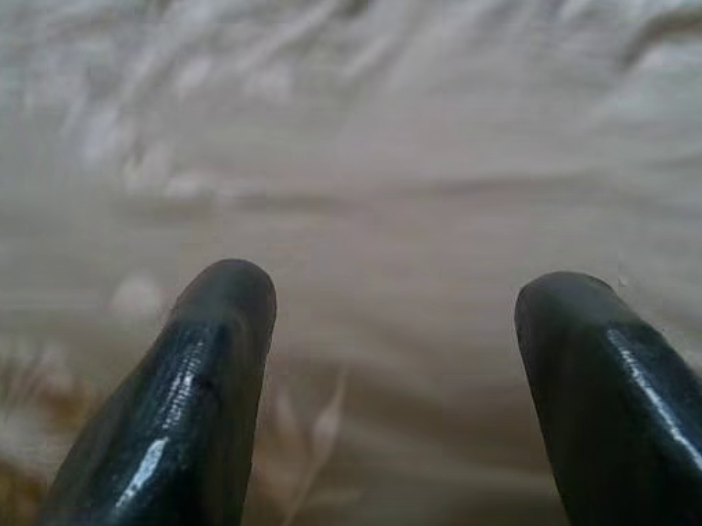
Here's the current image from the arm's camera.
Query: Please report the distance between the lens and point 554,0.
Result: approximately 0.360 m
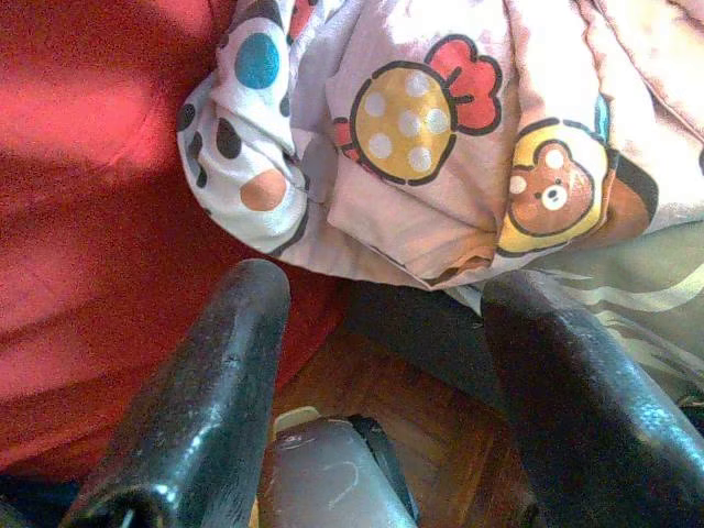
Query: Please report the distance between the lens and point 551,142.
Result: approximately 0.224 m
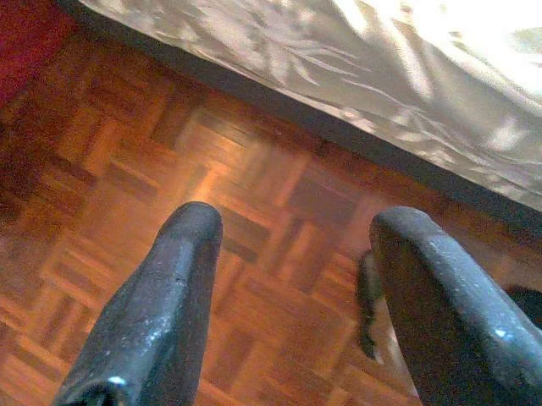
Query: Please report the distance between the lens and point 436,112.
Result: approximately 0.339 m
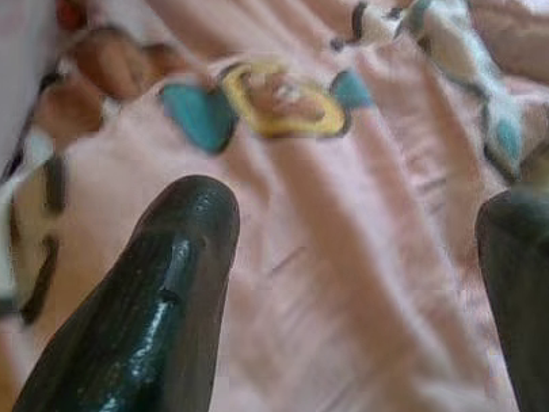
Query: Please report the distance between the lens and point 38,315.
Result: approximately 0.224 m
